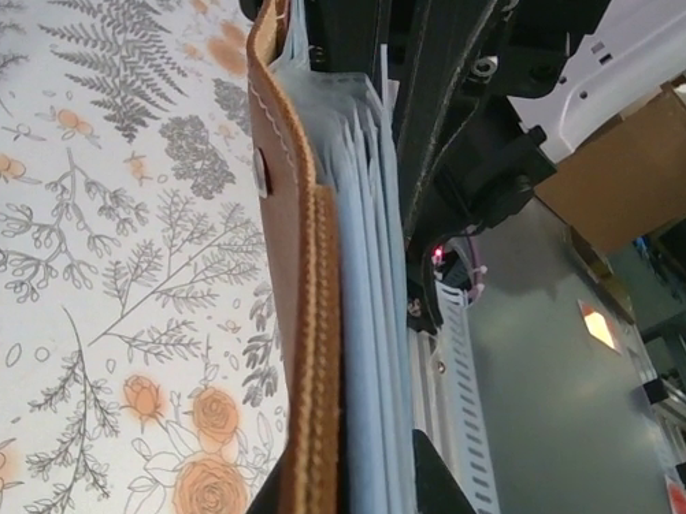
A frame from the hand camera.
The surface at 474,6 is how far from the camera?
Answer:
4.4 inches.
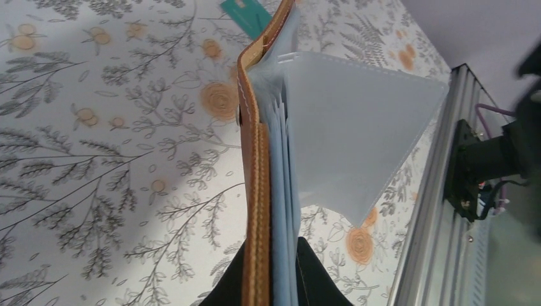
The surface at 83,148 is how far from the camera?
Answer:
7.2 inches.
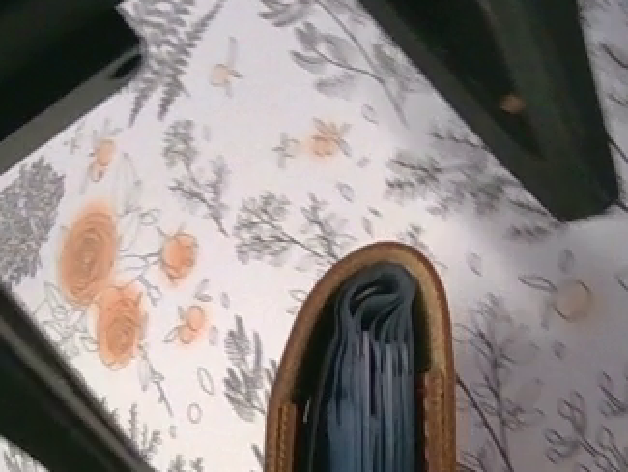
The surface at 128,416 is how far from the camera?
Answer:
11.3 inches.
